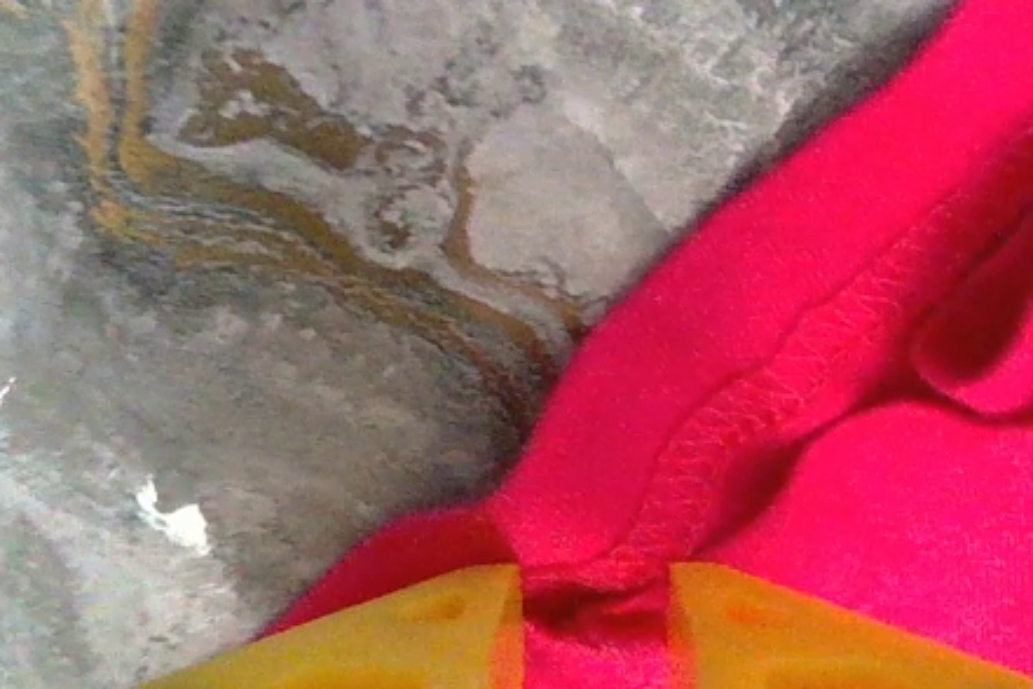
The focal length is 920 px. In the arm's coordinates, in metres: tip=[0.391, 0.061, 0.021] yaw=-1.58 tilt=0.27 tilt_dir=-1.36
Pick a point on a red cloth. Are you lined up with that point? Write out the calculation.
Red cloth: pixel (973, 383)
Spot straight below the gripper: (593, 614)
Offset right in the image ≈ 0.035 m
Offset up in the image ≈ 0.025 m
Image right, in the arm's axes = (cos(yaw), sin(yaw)) = (cos(-1.58), sin(-1.58)) = (-0.009, -1.000)
Image up, in the arm's axes = (-sin(yaw), cos(yaw)) = (1.000, -0.009)
Move = offset right × image right + offset up × image up = 0.035 × (-0.009, -1.000) + 0.025 × (1.000, -0.009) = (0.025, -0.035) m
New position = tip + move = (0.391, 0.061) + (0.025, -0.035) = (0.416, 0.026) m
Length of the move = √(0.025² + (-0.035)²) = 0.043 m
Lined up (within 0.02 m)? 0.043 ≥ 0.02, so no
